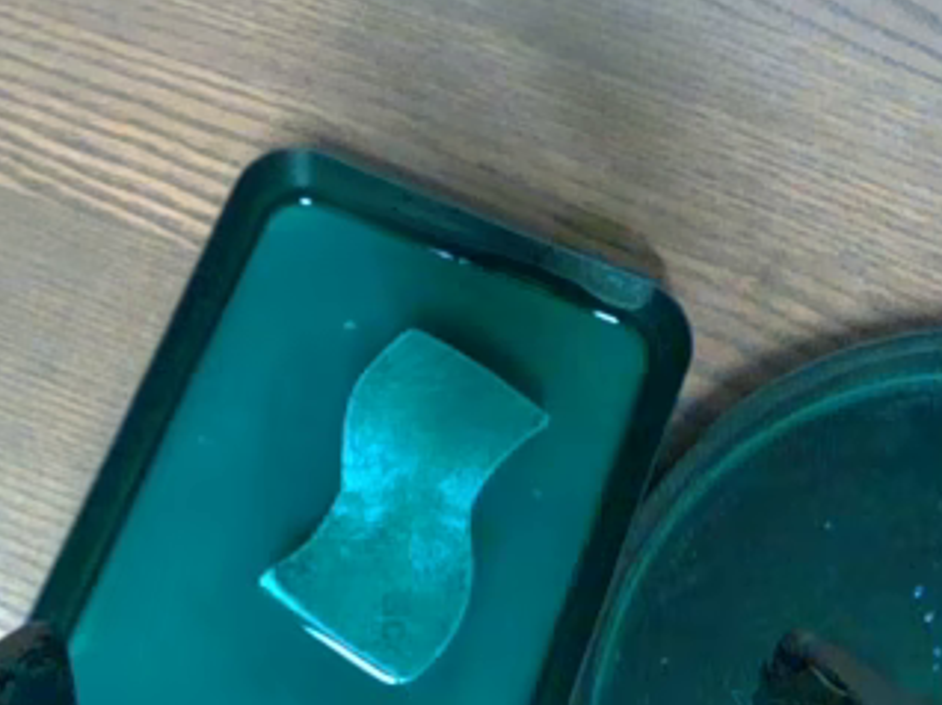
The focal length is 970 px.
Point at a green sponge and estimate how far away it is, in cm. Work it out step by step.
Pixel: (374, 579)
Endpoints: (337, 649), (475, 363)
Size in the image = √((475 - 337)² + (649 - 363)²) = 318 px
Actual size ≈ 11.9 cm
Distance = focal length · actual size / size in the image = 970 · 11.9 / 318 = 36.3 cm
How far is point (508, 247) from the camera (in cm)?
39.5
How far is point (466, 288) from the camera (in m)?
0.41
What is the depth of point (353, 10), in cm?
44.7
